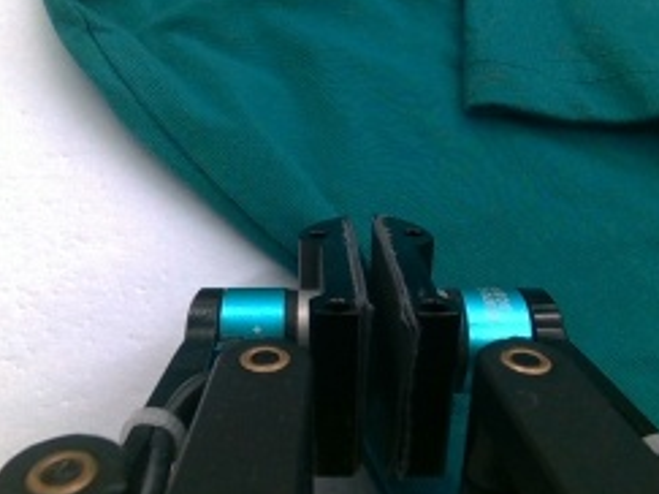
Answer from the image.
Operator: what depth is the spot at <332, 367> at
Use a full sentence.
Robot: Looking through the camera, the spot at <332, 367> is about 7.9 cm away.
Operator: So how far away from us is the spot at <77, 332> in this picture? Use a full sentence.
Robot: The estimated depth of the spot at <77, 332> from the camera is 10.6 cm.
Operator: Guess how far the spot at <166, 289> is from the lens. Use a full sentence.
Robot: The distance from the camera to the spot at <166, 289> is 11.2 cm.
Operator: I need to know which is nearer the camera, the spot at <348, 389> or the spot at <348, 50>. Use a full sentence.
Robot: Of the spot at <348, 389> and the spot at <348, 50>, the shallower in depth is the spot at <348, 389>.
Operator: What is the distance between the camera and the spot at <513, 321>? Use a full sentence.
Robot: Along the camera's viewing axis, the spot at <513, 321> is 8.2 cm out.
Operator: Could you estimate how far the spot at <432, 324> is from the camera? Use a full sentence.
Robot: The spot at <432, 324> has a depth from the camera of 7.5 cm.
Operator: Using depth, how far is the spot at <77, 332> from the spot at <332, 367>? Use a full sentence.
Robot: In the real scene, the spot at <77, 332> and the spot at <332, 367> are separated by 5.5 cm, point to point.
